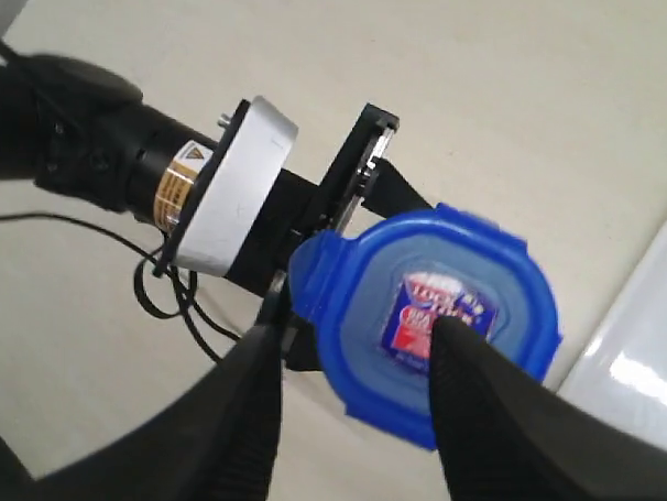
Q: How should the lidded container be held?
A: Gently, by its opposite sides
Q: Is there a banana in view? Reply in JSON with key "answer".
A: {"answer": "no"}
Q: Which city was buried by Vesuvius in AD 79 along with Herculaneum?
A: Pompeii was buried by the eruption along with Herculaneum.
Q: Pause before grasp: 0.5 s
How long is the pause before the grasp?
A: The pause before the grasp is 0.5 s.
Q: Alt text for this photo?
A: A black robot arm's gripper is at a container with a blue-rimmed lid, above a pale surface.
Q: From the camera, how far is the blue lid @ 423,272? (in mm)
A: 163 millimetres
